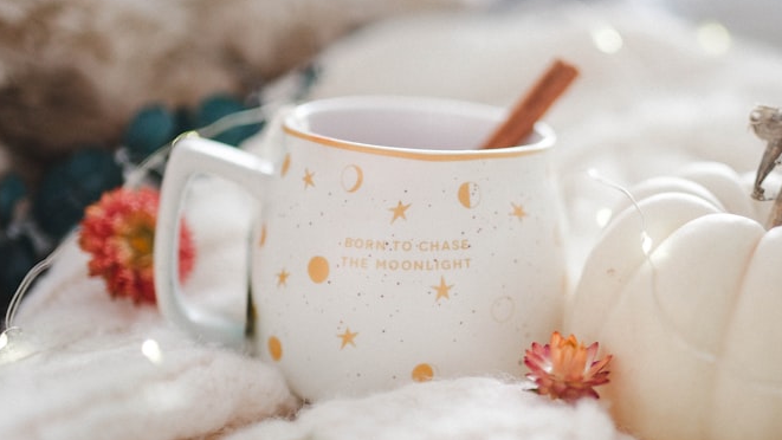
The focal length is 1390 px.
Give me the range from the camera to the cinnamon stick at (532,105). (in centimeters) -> Around 44.0 centimeters.
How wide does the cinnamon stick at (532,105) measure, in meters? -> Around 0.008 meters.
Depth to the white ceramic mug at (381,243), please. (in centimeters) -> Around 39.7 centimeters.
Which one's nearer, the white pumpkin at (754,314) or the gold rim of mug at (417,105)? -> The white pumpkin.
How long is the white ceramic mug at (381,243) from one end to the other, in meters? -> Around 0.119 meters.
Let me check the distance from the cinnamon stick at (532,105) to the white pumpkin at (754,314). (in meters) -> Around 0.111 meters.
